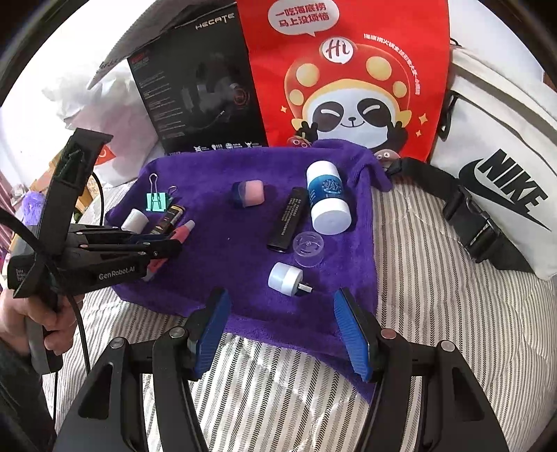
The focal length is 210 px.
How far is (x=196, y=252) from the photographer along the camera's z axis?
0.211m

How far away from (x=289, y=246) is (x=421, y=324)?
13.7 cm

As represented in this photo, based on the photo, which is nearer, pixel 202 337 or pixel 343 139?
pixel 202 337

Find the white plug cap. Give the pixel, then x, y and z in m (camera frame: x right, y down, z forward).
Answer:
(286, 278), at (0.003, 0.032, 0.157)

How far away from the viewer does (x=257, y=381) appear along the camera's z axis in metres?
0.135

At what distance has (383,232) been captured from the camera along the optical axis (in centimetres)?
19.9

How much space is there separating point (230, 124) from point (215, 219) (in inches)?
5.96

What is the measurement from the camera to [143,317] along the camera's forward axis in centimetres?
17.7

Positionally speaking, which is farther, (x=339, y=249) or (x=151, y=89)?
(x=151, y=89)

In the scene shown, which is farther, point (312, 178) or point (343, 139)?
point (343, 139)

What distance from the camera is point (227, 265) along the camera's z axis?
197 mm

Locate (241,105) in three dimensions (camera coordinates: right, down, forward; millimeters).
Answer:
(-57, -179, 248)

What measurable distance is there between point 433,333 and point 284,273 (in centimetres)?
13.7

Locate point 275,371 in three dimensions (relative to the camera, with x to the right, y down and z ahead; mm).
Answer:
(-6, 103, 138)

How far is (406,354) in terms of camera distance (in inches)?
2.33

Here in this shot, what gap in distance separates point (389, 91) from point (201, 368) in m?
0.276

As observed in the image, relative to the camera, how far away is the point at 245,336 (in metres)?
0.131

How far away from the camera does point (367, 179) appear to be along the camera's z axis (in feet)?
0.644
